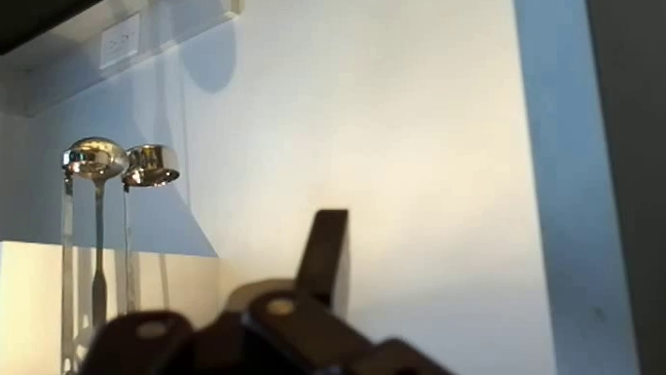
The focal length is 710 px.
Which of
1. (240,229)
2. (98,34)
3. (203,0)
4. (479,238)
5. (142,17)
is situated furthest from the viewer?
(98,34)

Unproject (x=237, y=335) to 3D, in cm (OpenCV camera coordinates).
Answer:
(-1.5, 2.4, 11.7)

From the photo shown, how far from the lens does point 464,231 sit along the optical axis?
893mm

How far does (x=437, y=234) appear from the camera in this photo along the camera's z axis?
92.2 centimetres

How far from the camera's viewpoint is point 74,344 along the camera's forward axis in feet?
3.108

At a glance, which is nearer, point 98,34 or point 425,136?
point 425,136

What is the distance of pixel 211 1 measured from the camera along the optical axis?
1.279 metres

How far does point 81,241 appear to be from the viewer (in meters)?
0.982

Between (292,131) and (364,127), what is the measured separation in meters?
0.146

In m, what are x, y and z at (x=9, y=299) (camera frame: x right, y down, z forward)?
(-0.387, 0.134, 0.915)

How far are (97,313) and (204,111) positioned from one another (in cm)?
43.2

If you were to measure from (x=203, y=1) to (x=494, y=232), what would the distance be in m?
0.721

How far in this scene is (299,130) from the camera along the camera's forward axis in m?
1.113

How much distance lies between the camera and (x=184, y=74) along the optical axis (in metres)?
1.323

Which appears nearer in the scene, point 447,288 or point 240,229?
point 447,288

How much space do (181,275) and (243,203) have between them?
14.7 cm

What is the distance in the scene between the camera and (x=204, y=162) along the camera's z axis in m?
1.251

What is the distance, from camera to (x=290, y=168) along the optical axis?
1112 millimetres

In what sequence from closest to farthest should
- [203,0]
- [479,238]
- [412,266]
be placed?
[479,238] < [412,266] < [203,0]

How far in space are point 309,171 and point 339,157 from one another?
0.199ft

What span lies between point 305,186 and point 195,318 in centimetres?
26.2

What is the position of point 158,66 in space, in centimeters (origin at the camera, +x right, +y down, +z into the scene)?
(-32.6, -22.9, 138.0)

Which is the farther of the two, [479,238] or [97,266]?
[97,266]
